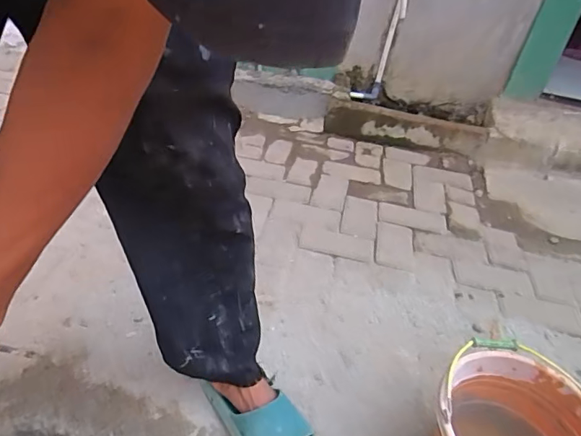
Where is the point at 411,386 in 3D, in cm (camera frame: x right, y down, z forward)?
(25.0, 35.2, 102.1)

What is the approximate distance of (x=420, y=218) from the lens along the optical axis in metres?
1.610

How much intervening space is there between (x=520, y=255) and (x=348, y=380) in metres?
0.805

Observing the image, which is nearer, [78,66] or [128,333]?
[78,66]

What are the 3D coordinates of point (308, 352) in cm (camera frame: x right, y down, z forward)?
(3.8, 29.5, 105.5)

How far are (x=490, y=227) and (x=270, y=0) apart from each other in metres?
1.480

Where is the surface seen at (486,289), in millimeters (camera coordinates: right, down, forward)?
(531, 196, 1368)

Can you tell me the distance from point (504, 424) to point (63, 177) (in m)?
0.935

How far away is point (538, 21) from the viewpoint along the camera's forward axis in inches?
78.65

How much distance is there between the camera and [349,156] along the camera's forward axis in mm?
1927

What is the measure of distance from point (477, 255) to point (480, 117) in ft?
3.137

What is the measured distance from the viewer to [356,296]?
4.062ft

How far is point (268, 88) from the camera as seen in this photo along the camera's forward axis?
222.7 centimetres

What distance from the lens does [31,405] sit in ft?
2.791

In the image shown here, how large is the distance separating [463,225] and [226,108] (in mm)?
1152

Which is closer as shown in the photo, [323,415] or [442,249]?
[323,415]

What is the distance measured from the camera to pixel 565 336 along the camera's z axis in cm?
120.7

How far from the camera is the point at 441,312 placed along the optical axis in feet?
4.118

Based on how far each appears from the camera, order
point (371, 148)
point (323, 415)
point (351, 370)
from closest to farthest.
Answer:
point (323, 415)
point (351, 370)
point (371, 148)

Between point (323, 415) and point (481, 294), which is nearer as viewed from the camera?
point (323, 415)

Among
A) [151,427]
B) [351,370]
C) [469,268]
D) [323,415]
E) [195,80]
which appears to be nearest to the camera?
[195,80]

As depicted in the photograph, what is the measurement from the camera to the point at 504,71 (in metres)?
2.152

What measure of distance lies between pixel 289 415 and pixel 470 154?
1.450 m
